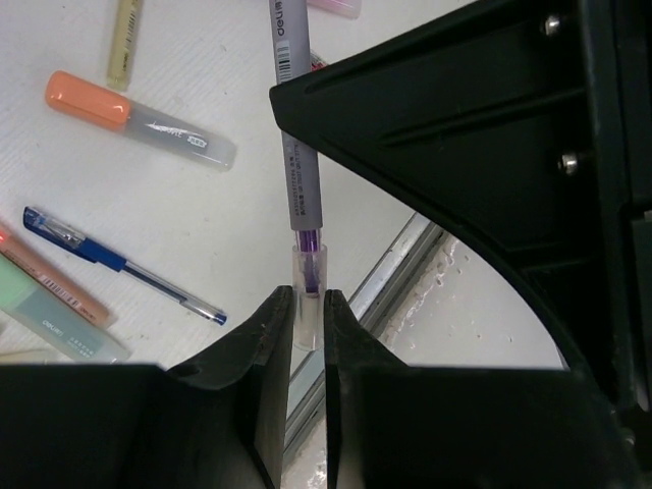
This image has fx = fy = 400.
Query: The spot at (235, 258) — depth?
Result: It's roughly 311 mm from the lens.
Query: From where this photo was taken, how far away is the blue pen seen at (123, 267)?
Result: Estimated at 270 mm.
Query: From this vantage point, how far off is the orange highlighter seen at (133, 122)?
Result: The camera is 256 mm from the orange highlighter seen at (133, 122).
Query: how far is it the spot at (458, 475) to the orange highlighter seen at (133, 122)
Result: Roughly 281 mm.
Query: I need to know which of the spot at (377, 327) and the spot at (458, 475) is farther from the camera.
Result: The spot at (377, 327) is farther.
